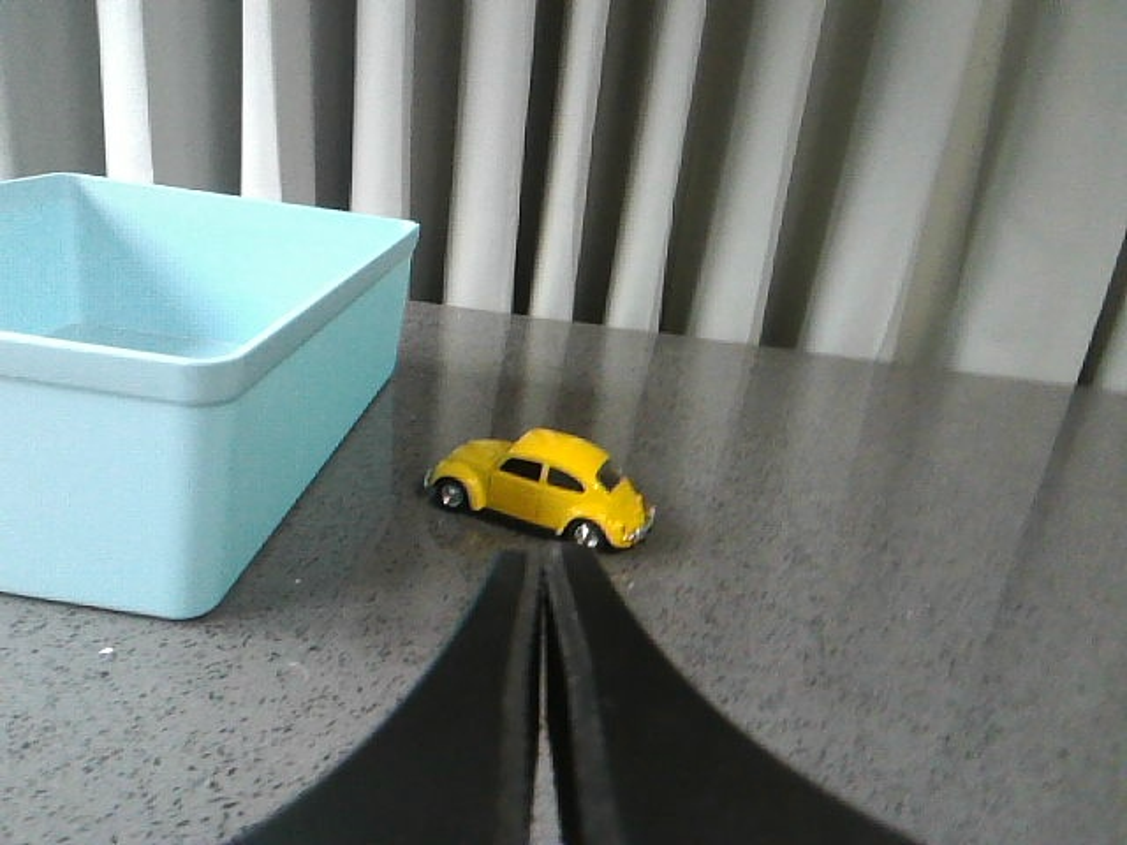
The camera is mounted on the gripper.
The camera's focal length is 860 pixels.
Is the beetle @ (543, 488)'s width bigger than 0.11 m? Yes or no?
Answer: no
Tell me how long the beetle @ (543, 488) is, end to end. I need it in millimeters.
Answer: 107 mm
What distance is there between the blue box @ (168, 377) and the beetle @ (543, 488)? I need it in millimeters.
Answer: 182 mm
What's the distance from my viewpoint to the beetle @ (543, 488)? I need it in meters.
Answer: 0.405 m
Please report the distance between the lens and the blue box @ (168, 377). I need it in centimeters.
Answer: 27.3 cm
